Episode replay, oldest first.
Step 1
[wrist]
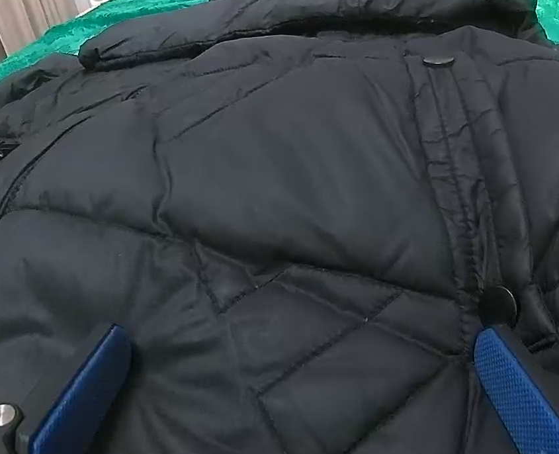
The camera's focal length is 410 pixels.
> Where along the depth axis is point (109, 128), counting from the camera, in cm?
approx. 16.5 centimetres
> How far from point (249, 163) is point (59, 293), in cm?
approx. 8.0 centimetres
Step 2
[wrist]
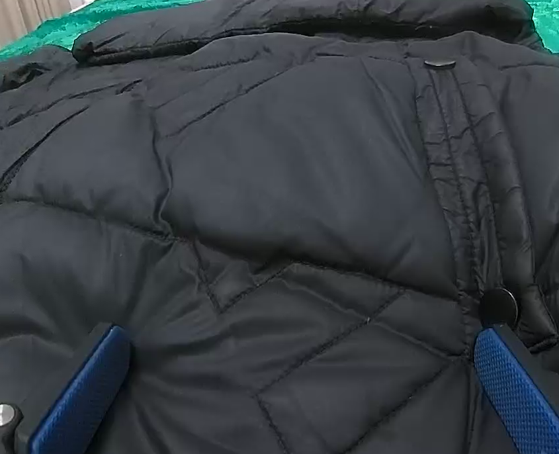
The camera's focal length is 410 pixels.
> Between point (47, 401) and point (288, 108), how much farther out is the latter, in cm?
approx. 7.4 centimetres
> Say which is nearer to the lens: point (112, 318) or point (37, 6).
point (112, 318)
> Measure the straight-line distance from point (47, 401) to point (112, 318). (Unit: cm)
approx. 5.1 centimetres
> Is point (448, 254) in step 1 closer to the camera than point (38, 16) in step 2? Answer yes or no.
yes
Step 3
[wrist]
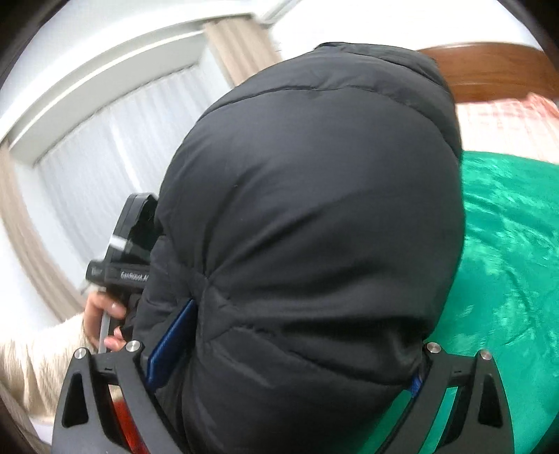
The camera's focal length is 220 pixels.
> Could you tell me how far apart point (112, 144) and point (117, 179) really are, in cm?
approx. 42.0 centimetres
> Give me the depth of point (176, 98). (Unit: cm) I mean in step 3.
approx. 206.2 centimetres
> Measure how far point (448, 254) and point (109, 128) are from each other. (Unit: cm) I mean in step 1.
approx. 14.3 centimetres
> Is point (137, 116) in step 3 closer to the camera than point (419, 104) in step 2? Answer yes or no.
no
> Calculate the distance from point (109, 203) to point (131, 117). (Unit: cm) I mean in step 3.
approx. 101.2 centimetres
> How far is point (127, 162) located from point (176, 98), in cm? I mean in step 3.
approx. 98.7 centimetres
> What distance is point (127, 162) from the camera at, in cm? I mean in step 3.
approx. 188.5 centimetres
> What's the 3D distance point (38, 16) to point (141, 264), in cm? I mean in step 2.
approx. 279.5 centimetres
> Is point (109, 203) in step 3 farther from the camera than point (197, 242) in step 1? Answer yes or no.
yes
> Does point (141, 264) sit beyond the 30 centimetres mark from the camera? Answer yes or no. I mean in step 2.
no
